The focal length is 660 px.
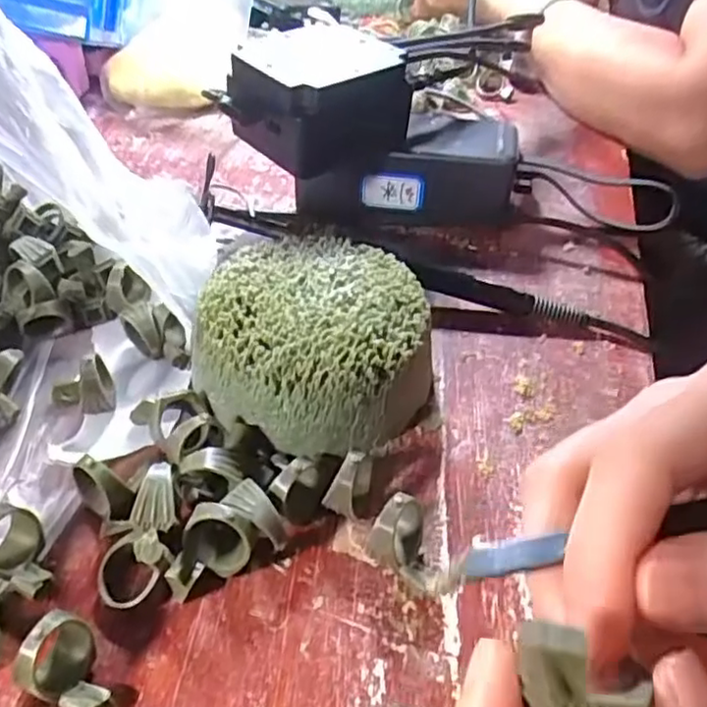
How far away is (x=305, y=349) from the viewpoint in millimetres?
264

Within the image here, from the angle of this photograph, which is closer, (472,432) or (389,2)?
(472,432)

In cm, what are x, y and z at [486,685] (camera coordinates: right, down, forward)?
(2.4, 6.1, 12.3)

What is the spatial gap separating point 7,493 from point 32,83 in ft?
0.535

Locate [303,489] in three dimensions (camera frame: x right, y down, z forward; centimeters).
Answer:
(-2.0, 5.4, 26.2)

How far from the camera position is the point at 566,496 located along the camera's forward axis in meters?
0.157

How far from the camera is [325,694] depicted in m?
0.215

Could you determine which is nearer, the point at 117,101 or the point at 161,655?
the point at 161,655

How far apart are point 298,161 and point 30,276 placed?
0.478 ft

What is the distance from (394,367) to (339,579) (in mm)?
84

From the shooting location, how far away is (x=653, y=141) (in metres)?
0.473

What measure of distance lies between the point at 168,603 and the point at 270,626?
38 millimetres

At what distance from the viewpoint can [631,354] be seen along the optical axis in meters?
0.334

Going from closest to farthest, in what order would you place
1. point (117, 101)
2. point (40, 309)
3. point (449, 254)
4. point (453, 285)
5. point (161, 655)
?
point (161, 655), point (40, 309), point (453, 285), point (449, 254), point (117, 101)

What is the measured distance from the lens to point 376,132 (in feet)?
1.193

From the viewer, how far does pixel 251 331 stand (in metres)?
0.270

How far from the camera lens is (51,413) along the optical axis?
0.294 m

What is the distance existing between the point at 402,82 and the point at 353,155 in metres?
0.046

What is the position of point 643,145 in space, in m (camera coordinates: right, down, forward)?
(0.207, -0.149, 0.485)

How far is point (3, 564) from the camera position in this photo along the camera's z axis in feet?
0.769

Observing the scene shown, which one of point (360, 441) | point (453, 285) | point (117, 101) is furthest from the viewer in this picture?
point (117, 101)

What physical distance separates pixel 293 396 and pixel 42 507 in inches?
4.39

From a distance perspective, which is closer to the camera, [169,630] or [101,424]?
[169,630]
